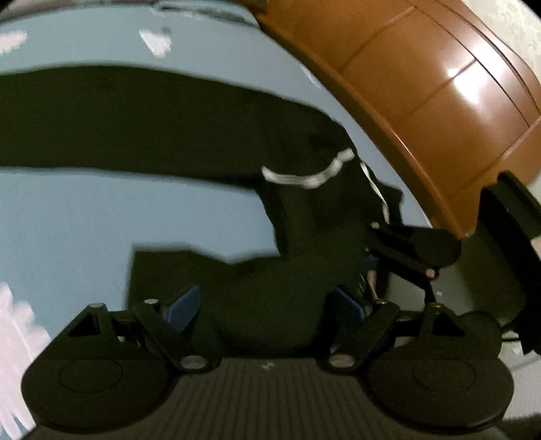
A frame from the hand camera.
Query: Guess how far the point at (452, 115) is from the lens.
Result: 20.3in
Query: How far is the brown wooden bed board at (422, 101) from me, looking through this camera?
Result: 21.9in
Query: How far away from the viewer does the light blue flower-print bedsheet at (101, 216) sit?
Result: 7.6in
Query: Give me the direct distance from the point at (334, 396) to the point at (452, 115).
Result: 29.8in
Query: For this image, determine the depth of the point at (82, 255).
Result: 6.7in
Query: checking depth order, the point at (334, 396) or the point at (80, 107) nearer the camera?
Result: the point at (334, 396)
